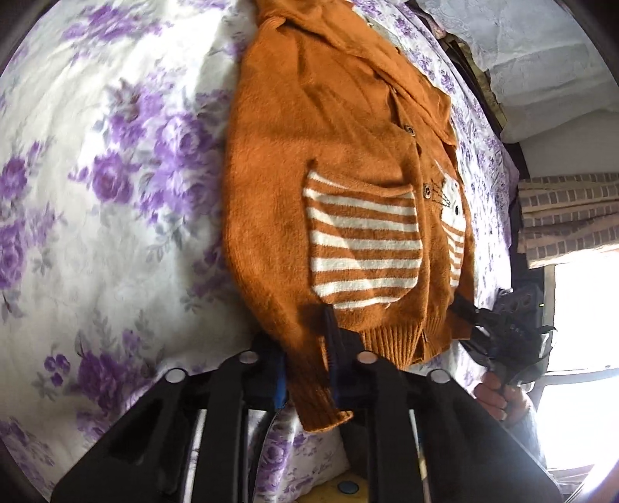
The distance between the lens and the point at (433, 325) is 6.8 in.
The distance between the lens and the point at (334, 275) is 4.5 in.
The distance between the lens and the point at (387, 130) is 5.9 in.
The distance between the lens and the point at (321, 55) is 5.0 in.
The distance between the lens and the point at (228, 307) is 3.6 in.
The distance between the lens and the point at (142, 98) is 2.5 in.
